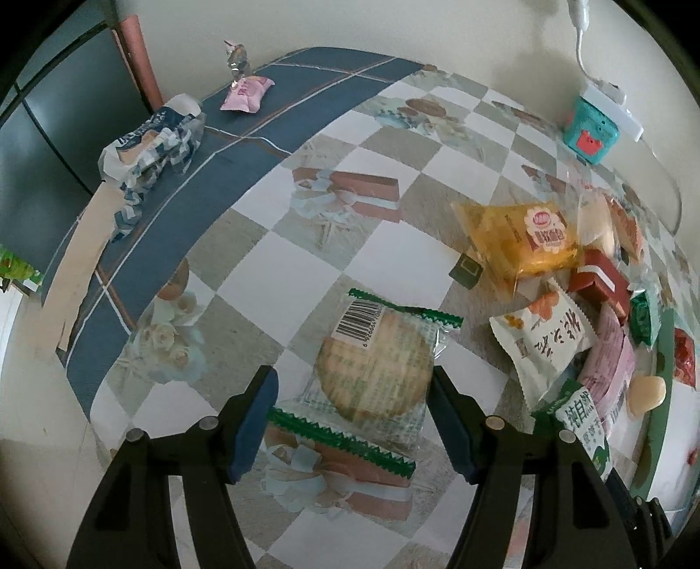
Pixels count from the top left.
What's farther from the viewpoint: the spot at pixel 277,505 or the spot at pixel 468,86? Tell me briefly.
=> The spot at pixel 468,86 is the farther one.
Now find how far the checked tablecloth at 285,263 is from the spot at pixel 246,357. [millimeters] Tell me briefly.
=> My estimate is 69 mm.
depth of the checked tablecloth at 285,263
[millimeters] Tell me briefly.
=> It's about 182 mm away.
